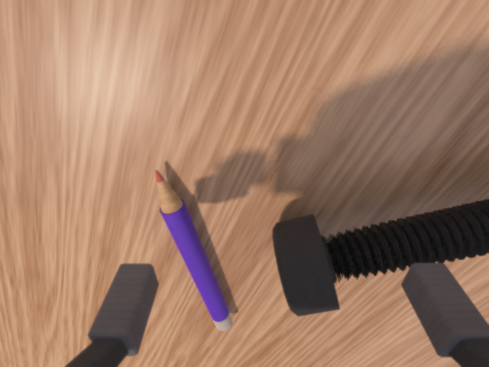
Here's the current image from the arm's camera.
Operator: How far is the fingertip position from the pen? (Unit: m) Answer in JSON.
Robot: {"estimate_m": 0.049}
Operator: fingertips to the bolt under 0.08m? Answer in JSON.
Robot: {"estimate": true}
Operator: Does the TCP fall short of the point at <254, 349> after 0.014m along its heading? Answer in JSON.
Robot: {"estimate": true}
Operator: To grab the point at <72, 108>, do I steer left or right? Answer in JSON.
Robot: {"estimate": "left"}
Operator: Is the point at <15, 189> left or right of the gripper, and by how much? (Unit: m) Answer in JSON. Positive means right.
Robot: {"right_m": -0.110}
